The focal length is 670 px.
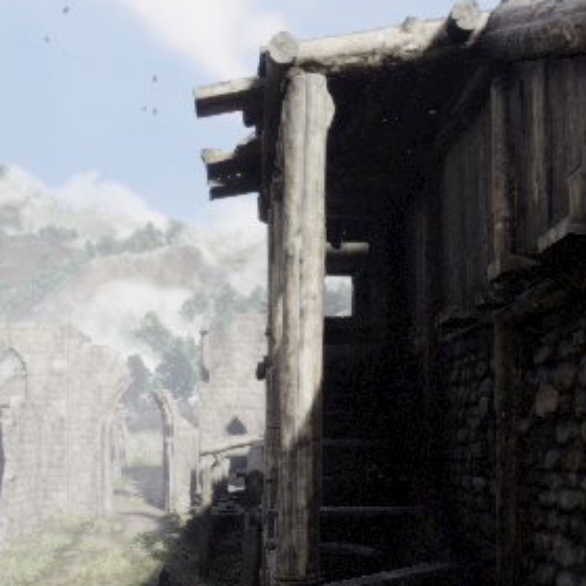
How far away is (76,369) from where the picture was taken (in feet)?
120

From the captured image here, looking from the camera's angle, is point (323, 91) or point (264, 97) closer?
point (323, 91)

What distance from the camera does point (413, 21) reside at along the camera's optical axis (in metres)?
7.48

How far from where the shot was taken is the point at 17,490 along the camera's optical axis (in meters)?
30.8

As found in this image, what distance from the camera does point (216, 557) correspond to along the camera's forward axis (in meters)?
26.8

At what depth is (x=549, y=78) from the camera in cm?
636

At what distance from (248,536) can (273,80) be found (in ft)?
30.4

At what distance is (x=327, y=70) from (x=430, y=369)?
13.0 feet

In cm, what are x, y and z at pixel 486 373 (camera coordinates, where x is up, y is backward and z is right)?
(-91, -726, 209)

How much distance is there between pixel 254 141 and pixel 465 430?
15.4 ft

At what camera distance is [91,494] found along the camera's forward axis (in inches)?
1379

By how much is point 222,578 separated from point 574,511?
69.5 feet

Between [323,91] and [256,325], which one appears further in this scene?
[256,325]

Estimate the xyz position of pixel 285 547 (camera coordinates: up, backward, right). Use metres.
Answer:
(-2.46, -6.12, -0.07)

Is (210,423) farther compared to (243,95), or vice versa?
(210,423)

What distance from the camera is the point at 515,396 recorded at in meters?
6.36

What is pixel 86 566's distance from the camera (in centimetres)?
2487

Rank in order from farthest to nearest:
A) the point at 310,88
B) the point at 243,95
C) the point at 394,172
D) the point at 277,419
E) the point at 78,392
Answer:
1. the point at 78,392
2. the point at 394,172
3. the point at 277,419
4. the point at 243,95
5. the point at 310,88

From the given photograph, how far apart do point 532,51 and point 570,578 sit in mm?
4537

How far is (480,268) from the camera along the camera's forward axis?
7.73 m

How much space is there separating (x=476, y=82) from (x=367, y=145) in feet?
6.77

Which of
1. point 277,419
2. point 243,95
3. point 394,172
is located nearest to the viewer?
point 243,95

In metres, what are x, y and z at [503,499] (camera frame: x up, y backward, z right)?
(-2.00, -6.23, 2.03)
